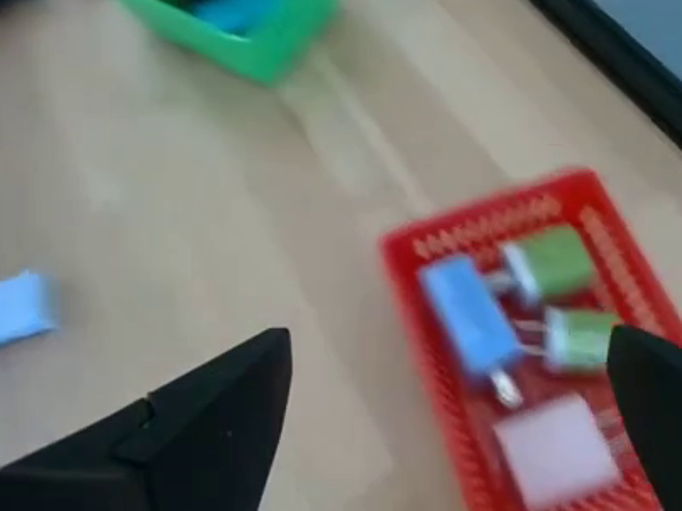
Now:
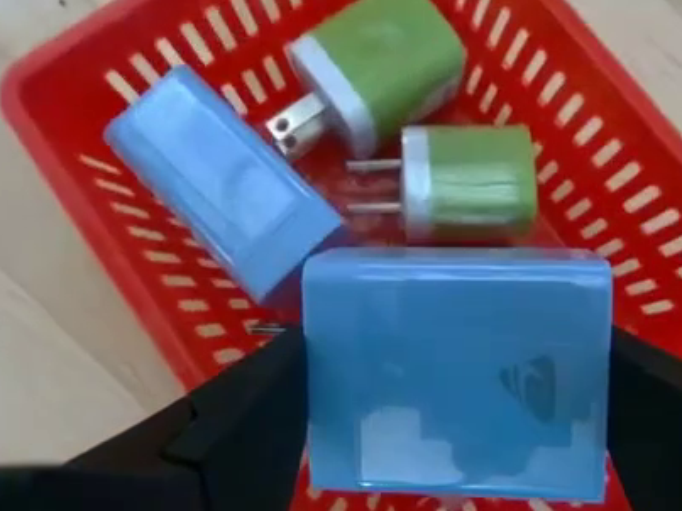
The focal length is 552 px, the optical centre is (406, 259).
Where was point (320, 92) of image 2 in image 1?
[512, 272]
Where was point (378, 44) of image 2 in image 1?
[548, 255]
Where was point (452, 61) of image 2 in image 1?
[585, 272]
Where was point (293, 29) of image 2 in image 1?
[505, 236]
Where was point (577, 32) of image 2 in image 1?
[650, 278]
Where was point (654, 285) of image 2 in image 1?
hidden
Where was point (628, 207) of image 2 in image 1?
hidden
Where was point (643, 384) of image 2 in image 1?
on the gripper
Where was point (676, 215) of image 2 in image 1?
out of view
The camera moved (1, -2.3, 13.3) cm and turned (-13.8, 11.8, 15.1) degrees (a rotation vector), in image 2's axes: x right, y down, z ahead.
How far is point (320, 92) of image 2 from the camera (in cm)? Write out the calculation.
Match in image 1: (512, 272)
Lens distortion: small
Without the rotation = (512, 272) rotated by (13.8, -11.8, -15.1) degrees = (381, 126)
Shift in x = 381 − 320 = 61 px
Pixels from centre = 381 − 406 = -25 px
Depth = (focal length × move right − pixels from centre × move ahead) ÷ shift = (552 × 1 − (-25) × 13.3) ÷ 61 = (552 − (-332.5)) ÷ 61 = 884.5 ÷ 61 = 14.5 cm
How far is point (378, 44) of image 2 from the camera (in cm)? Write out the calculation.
Match in image 1: (548, 255)
Lens distortion: small
Without the rotation = (548, 255) rotated by (13.8, -11.8, -15.1) degrees = (412, 100)
Shift in y = 100 − 44 = 56 px
Pixels from centre = 100 − 259 = -159 px
Depth = (focal length × move down − pixels from centre × move ahead) ÷ shift = (552 × (-2.3) − (-159) × 13.3) ÷ 56 = (-1269.6 − (-2114.7)) ÷ 56 = 845.1 ÷ 56 = 15.1 cm
